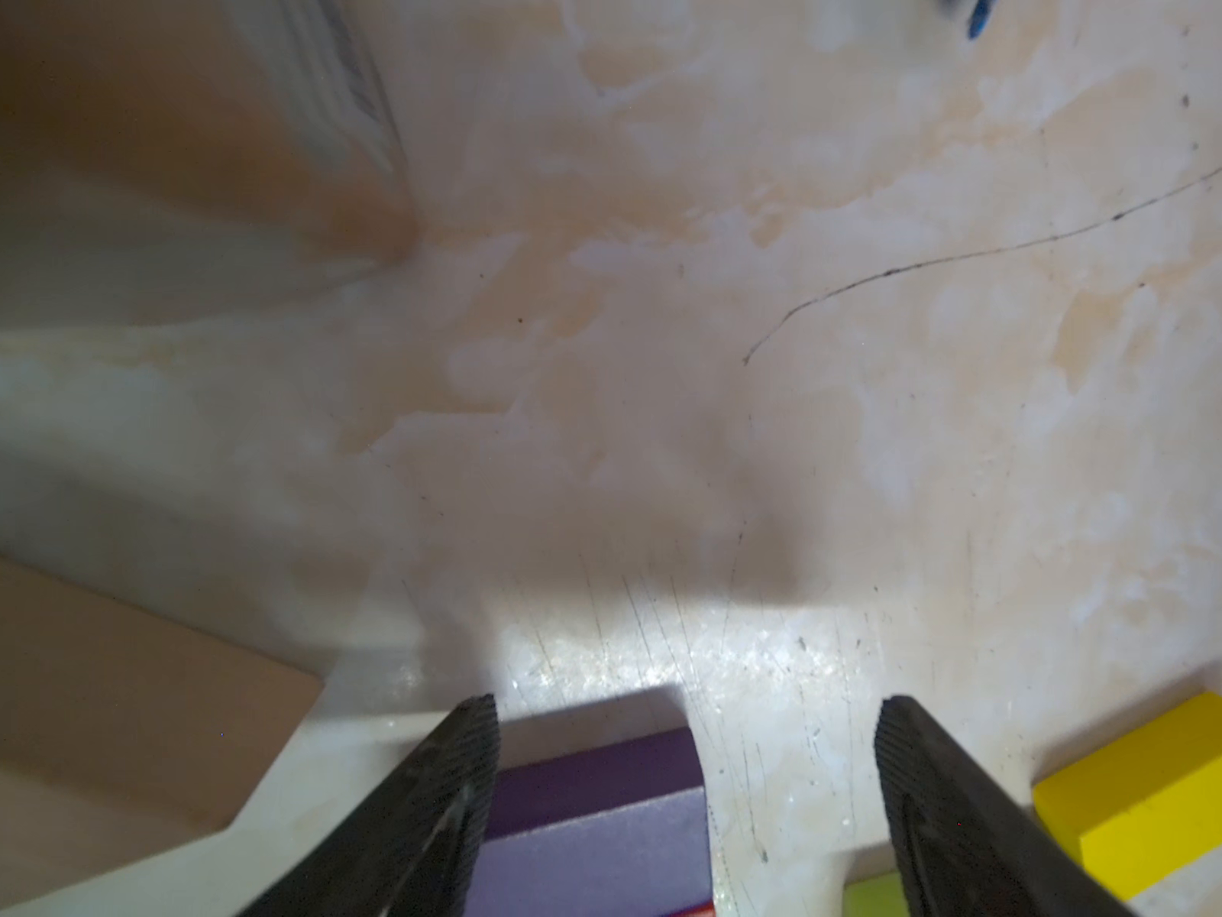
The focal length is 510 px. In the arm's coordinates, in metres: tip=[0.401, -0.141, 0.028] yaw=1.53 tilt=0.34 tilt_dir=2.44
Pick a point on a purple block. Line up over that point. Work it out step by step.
Purple block: pixel (596, 845)
Where the gripper would land: (663, 675)
Gap right in the picture ≈ -0.016 m
Gap up in the picture ≈ -0.023 m
Picture right, in the arm's axes = (cos(yaw), sin(yaw)) = (cos(1.53), sin(1.53)) = (0.041, 0.999)
Picture up, in the arm's axes = (-sin(yaw), cos(yaw)) = (-0.999, 0.041)
Move = gap right · picture right + gap up · picture up = -0.016 · (0.041, 0.999) + (-0.023) · (-0.999, 0.041) = (0.022, -0.017) m
Target = tip + move = (0.401, -0.141) + (0.022, -0.017) = (0.423, -0.158) m
Length of the move = √(0.022² + (-0.017)²) = 0.028 m
Lined up before moving (within 0.02 m)? 0.028 ≥ 0.02, so no
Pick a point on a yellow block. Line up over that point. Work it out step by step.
Yellow block: pixel (1176, 788)
Where the gripper would land: (663, 675)
Gap right in the picture ≈ 0.130 m
Gap up in the picture ≈ -0.040 m
Picture right, in the arm's axes = (cos(yaw), sin(yaw)) = (cos(1.53), sin(1.53)) = (0.041, 0.999)
Picture up, in the arm's axes = (-sin(yaw), cos(yaw)) = (-0.999, 0.041)
Move = gap right · picture right + gap up · picture up = 0.130 · (0.041, 0.999) + (-0.040) · (-0.999, 0.041) = (0.045, 0.128) m
Target = tip + move = (0.401, -0.141) + (0.045, 0.128) = (0.446, -0.013) m
Length of the move = √(0.045² + 0.128²) = 0.136 m
Lined up before moving (within 0.02 m)? 0.136 ≥ 0.02, so no
